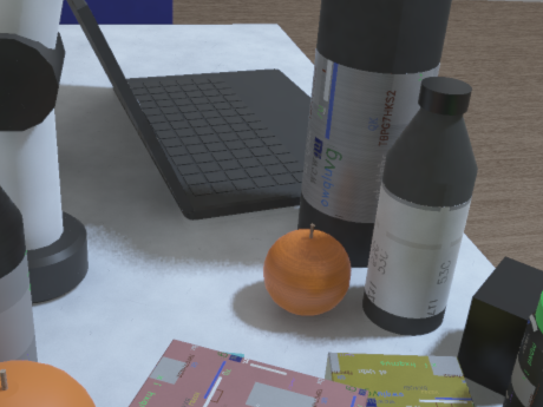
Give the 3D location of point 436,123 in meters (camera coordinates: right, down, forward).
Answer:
(0.097, -0.047, 0.433)

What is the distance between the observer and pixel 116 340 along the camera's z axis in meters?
0.468

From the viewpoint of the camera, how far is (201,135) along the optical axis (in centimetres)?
71.6

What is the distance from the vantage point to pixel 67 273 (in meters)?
0.495

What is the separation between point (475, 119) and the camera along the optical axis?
8.046ft

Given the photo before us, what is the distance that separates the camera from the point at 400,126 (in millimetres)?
503

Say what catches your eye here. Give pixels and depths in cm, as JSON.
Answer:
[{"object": "laptop", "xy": [213, 130], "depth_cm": 72.8}, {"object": "bottle", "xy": [422, 212], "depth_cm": 44.6}]

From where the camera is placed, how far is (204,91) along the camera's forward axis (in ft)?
2.673

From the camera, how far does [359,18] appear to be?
0.469 m

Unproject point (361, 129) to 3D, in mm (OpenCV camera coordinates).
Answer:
(62, -51, 502)

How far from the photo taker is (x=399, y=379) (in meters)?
0.415

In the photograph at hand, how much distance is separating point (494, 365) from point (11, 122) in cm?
32.2
